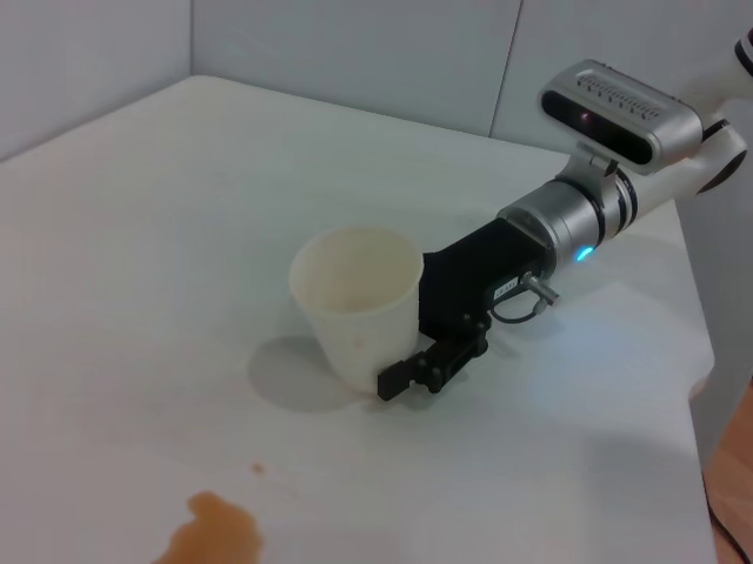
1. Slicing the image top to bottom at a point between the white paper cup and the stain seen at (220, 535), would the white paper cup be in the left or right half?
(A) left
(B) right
(B)
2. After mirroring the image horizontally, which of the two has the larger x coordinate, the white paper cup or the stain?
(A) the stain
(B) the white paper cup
(A)
